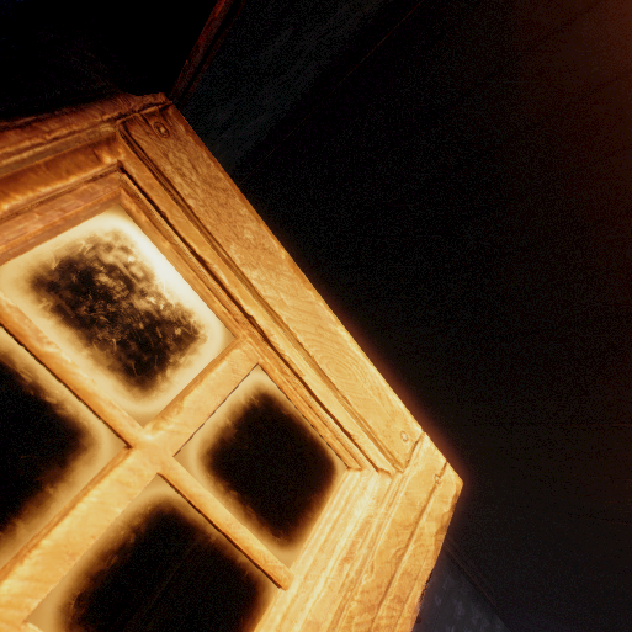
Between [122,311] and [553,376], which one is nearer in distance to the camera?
[553,376]

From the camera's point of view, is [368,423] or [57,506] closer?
[368,423]

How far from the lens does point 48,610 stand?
9.93 feet

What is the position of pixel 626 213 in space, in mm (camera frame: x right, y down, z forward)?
(1672, -551, 2052)

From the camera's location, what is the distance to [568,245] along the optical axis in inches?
91.3

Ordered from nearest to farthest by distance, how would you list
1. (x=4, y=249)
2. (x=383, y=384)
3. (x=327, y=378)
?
(x=4, y=249)
(x=327, y=378)
(x=383, y=384)

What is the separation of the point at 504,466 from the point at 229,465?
9.24 feet

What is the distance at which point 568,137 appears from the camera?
78.0 inches

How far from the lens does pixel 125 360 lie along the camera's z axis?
372 centimetres

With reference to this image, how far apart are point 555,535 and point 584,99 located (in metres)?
4.44

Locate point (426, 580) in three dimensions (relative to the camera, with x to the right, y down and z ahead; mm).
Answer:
(310, 735, 1104)

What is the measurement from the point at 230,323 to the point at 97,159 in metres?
0.43

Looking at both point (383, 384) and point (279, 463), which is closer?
point (383, 384)

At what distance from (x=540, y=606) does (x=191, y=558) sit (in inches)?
201

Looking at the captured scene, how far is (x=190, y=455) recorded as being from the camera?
3.83m

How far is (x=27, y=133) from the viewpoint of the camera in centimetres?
74

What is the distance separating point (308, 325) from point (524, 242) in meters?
2.01

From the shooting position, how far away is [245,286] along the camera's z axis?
3.18 ft

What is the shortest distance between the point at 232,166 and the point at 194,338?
192cm

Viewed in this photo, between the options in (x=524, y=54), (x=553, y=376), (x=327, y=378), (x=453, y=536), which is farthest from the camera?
(x=453, y=536)

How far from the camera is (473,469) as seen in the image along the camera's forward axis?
4360 millimetres

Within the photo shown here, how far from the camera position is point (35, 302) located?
233 centimetres

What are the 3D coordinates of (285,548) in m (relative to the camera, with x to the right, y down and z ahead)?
(-0.29, 2.20, 3.80)
